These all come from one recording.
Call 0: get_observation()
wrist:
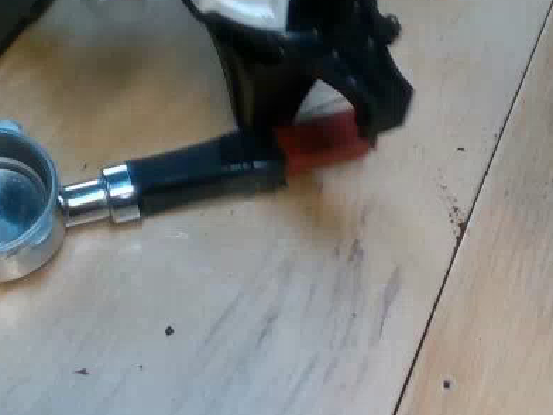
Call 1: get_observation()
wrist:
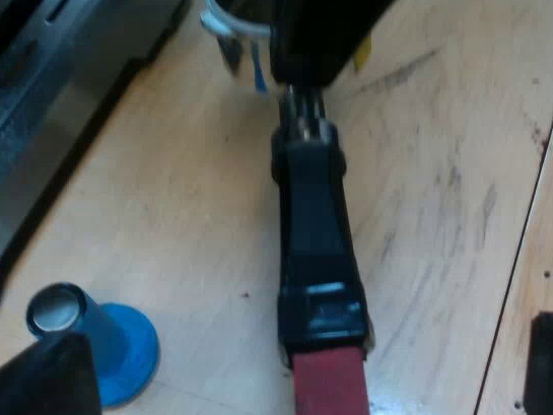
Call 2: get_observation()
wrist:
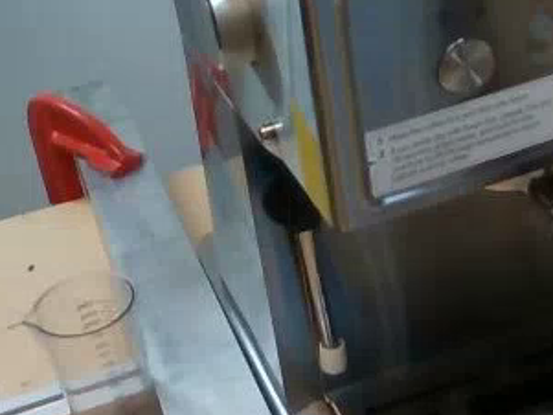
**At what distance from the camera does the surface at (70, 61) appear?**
134.5 centimeters

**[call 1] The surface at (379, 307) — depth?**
30.8 centimeters

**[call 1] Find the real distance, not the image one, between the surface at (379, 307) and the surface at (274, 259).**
6.1 centimeters

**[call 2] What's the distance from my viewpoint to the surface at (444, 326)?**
55.5 centimeters

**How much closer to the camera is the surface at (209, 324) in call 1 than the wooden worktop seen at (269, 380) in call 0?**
4.9 centimeters

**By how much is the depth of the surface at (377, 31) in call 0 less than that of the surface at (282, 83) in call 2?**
6.3 centimeters

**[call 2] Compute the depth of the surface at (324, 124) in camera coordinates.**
35.3 centimeters

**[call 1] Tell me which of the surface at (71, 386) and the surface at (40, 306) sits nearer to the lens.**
the surface at (71, 386)

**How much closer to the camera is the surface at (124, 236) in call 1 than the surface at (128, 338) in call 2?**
20.6 centimeters

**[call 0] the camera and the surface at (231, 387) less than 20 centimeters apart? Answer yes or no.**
no

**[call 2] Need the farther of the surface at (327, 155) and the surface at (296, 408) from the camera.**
the surface at (296, 408)

